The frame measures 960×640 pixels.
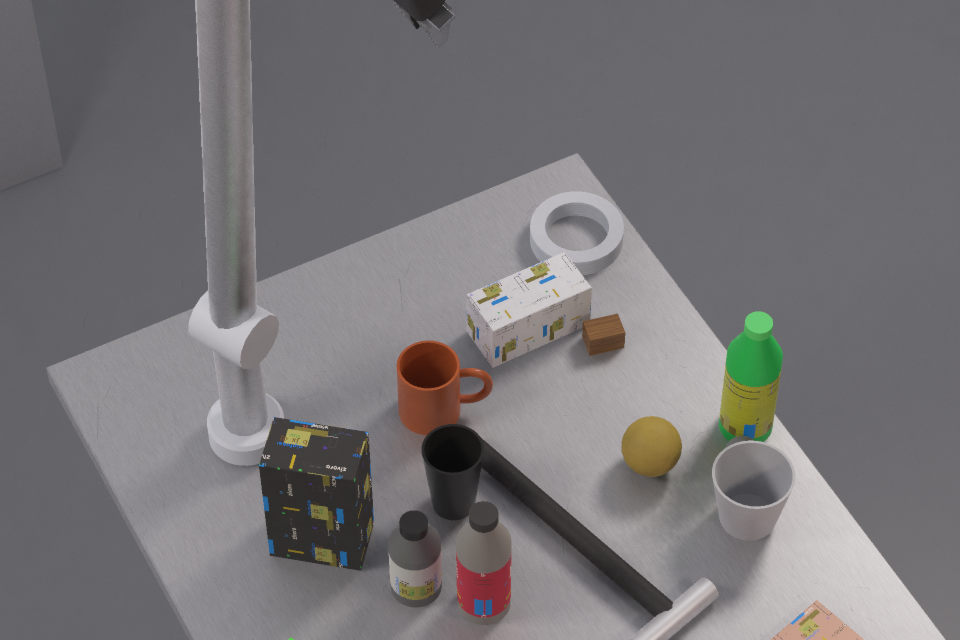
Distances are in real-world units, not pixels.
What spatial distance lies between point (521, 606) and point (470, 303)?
0.374 m

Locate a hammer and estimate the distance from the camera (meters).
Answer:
(604, 555), 2.734 meters

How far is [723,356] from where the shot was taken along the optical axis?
2934 millimetres

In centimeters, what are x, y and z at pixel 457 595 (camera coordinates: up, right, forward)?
(-29.1, -2.4, 270.5)

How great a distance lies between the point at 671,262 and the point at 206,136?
167.9cm

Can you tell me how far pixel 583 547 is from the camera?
2746 millimetres

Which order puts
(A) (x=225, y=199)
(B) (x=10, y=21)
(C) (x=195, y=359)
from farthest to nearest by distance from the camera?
(B) (x=10, y=21) > (C) (x=195, y=359) > (A) (x=225, y=199)

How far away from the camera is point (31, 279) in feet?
13.268

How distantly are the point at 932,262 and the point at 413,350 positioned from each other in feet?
4.778

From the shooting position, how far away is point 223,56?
7.867ft

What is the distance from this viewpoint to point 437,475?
2.718 metres

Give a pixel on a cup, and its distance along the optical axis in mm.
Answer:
[751,488], 2804 mm

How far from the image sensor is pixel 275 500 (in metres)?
2.678

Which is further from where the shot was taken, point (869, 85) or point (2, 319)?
point (869, 85)

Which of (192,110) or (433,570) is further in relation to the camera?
(192,110)

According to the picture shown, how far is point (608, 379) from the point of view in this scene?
9.559 feet

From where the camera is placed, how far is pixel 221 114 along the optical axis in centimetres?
245.2

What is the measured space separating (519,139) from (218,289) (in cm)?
164.8

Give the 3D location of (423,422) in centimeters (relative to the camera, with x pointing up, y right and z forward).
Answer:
(-11.4, -6.3, 284.7)
